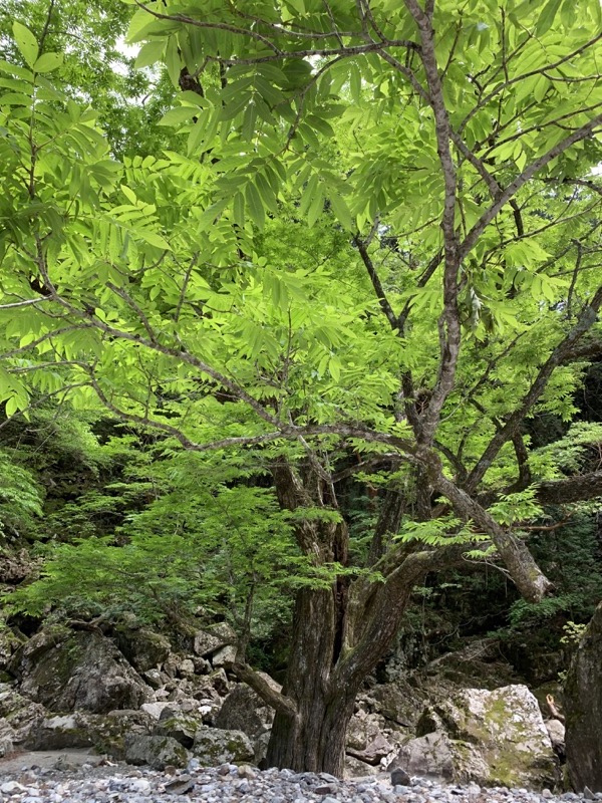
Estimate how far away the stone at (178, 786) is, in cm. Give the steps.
Endpoints: (164, 789), (195, 782)
Real span ≈ 26.5 cm
Apparent span = √((195 − 164)² + (789 − 782)²) = 32 px
Focal length ≈ 520 px
Distance from the camera = focal length × real span ÷ apparent span = 520 × 26.5 ÷ 32 = 430.6 cm
